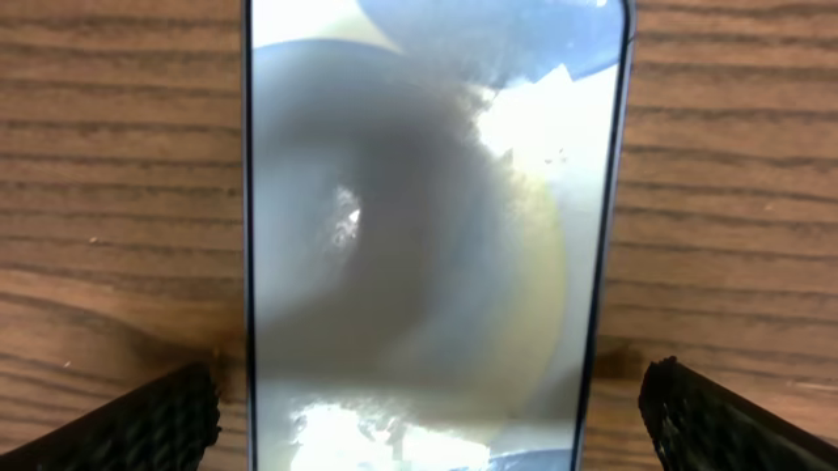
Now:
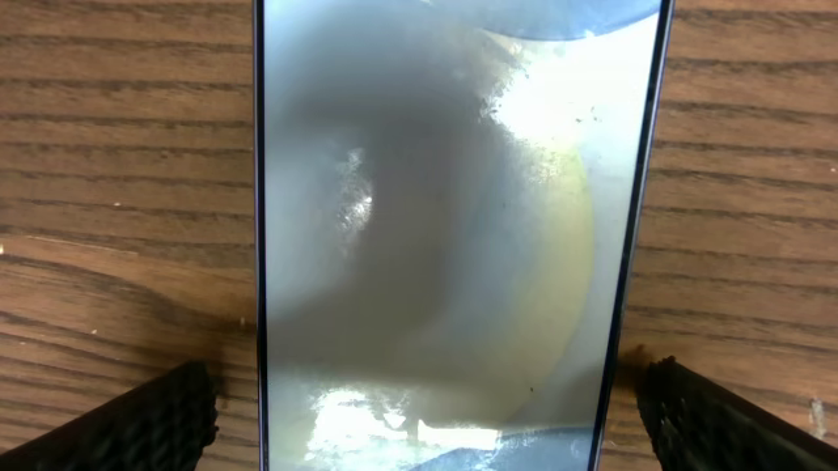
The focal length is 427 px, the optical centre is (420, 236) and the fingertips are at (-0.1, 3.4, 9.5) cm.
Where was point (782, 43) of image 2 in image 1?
[718, 93]
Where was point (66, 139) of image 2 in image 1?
[42, 177]
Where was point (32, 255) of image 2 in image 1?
[6, 290]
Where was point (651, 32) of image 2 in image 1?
[611, 82]
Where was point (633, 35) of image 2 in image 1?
[591, 85]
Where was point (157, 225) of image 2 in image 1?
[133, 260]
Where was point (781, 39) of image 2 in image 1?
[716, 90]
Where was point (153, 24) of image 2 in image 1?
[132, 70]
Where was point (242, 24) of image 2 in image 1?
[219, 71]
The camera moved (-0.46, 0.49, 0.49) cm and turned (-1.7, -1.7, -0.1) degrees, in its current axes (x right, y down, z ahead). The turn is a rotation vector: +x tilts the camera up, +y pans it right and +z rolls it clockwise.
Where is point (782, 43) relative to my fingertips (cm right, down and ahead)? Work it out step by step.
Match in image 1: (718, 93)
Lens distortion: small
Corrected for the turn = (718, 93) rotated by (1.7, 1.7, 0.1) degrees = (741, 76)
Parallax in x = 741 - 782 = -41 px
Pixels from centre = 741 - 420 = 321 px
Depth = (focal length * move right - pixels from centre * move ahead) / parallax = (427 * (-0.46) - 321 * 0.49) / (-41) = (-196.42 - 157.29) / (-41) = -353.71 / (-41) = 8.6 cm
Right of the camera = (x - centre x) * depth / focal length = (782 - 420) * 8.6 / 427 = 7.3 cm
Down from the camera = (y - centre y) * depth / focal length = (43 - 236) * 8.6 / 427 = -3.9 cm
From the fingertips = (right, down, depth) - fingertips = (7.3, -3.9, 8.6) - (-0.1, 3.4, 9.5) = (7.4, -7.3, -0.9) cm
Is that point where the fingertips would close? no
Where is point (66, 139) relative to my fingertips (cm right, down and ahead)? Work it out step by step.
Match in image 1: (42, 177)
Lens distortion: small
Corrected for the turn = (42, 177) rotated by (1.7, 1.7, 0.1) degrees = (63, 165)
Parallax in y = 165 - 139 = 26 px
Pixels from centre = 165 - 236 = -71 px
Depth = (focal length * move down - pixels from centre * move ahead) / parallax = (427 * 0.49 - (-71) * 0.49) / 26 = (209.23 - (-34.79)) / 26 = 244.02 / 26 = 9.4 cm
Right of the camera = (x - centre x) * depth / focal length = (66 - 420) * 9.4 / 427 = -7.8 cm
Down from the camera = (y - centre y) * depth / focal length = (139 - 236) * 9.4 / 427 = -2.1 cm
From the fingertips = (right, down, depth) - fingertips = (-7.8, -2.1, 9.4) - (-0.1, 3.4, 9.5) = (-7.7, -5.5, -0.1) cm
Is that point where the fingertips would close? no
